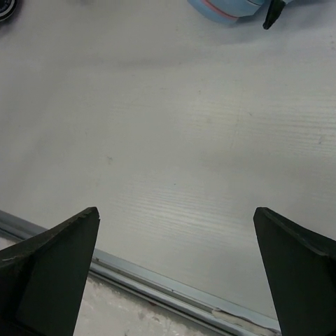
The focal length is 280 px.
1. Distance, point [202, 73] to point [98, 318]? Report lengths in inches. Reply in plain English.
Somewhere around 12.2 inches.
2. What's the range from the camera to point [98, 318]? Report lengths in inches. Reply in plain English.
That's 13.3 inches.
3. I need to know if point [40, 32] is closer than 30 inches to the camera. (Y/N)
Y
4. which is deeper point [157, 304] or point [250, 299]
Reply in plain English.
I'd go with point [157, 304].
